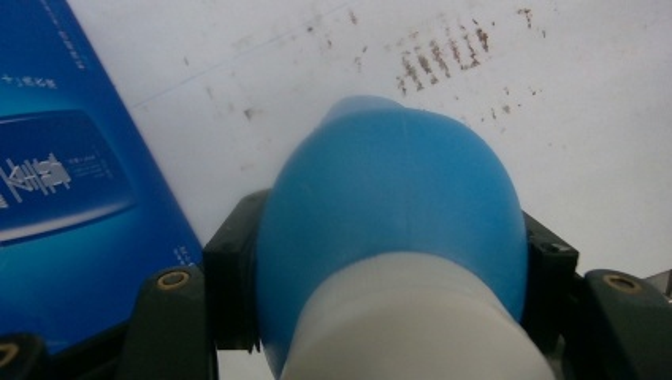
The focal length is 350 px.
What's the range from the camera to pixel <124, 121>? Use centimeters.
about 25.1 centimeters
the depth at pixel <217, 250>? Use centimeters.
about 7.3 centimeters
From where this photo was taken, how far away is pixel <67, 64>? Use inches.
about 8.5 inches
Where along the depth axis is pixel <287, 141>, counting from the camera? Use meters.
about 0.267 meters
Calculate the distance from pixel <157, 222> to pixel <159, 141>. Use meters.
about 0.067 meters
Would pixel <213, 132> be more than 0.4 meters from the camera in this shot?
no
